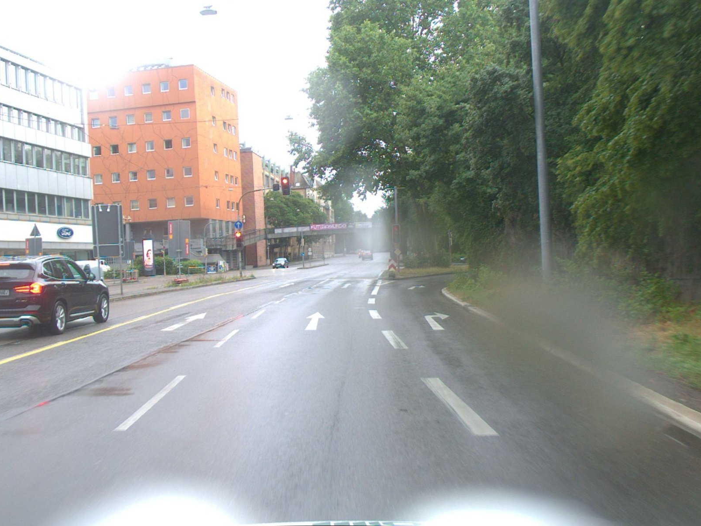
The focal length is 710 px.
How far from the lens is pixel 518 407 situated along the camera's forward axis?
7.47 meters

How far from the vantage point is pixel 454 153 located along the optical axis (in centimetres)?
3143

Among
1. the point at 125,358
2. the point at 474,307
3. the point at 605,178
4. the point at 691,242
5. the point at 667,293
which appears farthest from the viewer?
the point at 474,307

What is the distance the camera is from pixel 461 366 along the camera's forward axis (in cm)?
1020

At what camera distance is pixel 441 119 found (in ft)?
97.8

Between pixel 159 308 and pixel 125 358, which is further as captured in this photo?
pixel 159 308

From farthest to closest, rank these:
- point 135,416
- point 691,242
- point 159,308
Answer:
point 159,308, point 691,242, point 135,416

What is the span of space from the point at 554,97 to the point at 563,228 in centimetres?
567

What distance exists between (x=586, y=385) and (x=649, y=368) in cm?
95

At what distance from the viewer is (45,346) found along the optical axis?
42.6 feet

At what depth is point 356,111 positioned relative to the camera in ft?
172

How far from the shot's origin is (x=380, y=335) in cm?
1441

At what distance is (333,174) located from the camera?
59.3 meters

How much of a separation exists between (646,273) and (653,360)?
365 inches

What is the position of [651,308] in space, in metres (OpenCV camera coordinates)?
(5.62, 0.82, 13.40)

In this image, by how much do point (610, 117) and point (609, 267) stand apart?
122 inches

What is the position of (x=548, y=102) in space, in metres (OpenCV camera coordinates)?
(6.53, -5.05, 23.56)

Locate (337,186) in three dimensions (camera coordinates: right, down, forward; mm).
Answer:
(-1123, -6071, 59035)

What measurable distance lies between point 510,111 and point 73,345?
1511 centimetres

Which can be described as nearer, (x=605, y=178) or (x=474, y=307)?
(x=605, y=178)

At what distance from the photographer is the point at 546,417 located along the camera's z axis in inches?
275

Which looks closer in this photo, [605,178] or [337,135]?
[605,178]

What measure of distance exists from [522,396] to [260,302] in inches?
681
